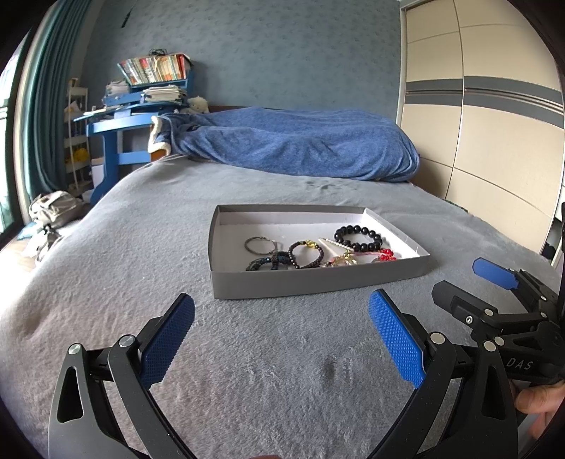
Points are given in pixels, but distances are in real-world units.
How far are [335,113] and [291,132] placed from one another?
1.245 ft

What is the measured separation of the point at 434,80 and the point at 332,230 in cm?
193.3

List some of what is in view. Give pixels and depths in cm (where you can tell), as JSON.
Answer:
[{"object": "wardrobe", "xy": [494, 124]}, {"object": "big black bead bracelet", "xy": [358, 238]}, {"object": "blue blanket", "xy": [300, 141], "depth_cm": 95.0}, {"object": "bag", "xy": [53, 208]}, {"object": "metal ring", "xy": [260, 244]}, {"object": "shallow grey tray", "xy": [311, 281], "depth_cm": 21.4}]

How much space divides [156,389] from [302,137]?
1.042m

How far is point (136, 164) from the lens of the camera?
1461 millimetres

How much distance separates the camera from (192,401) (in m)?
0.105

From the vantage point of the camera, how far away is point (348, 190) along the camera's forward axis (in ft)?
2.295

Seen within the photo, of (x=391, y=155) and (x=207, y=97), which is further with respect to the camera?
(x=207, y=97)

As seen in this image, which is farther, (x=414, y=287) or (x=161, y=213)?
(x=161, y=213)

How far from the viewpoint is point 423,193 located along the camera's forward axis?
0.880m

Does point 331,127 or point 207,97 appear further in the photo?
point 207,97

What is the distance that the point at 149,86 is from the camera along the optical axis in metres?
1.108

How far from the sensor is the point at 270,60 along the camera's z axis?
1.344 meters

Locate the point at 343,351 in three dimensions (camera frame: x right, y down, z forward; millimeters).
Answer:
(52, 101, 161)

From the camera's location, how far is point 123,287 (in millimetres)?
188

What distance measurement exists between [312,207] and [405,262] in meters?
0.197

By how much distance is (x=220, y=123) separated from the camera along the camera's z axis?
109.4 cm

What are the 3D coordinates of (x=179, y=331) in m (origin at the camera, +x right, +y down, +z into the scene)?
(-0.049, 0.047, 0.087)
